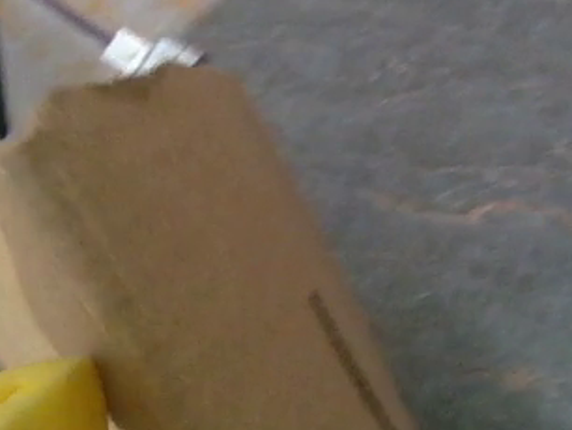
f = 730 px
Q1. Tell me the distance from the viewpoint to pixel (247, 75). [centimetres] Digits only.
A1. 69.0

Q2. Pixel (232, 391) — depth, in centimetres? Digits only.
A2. 10.5

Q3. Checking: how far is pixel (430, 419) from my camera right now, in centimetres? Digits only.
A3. 41.1

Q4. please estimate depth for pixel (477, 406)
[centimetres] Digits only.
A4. 39.9

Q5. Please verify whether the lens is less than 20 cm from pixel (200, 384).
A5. Yes.

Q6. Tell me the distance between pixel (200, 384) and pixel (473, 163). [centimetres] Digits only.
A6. 41.1

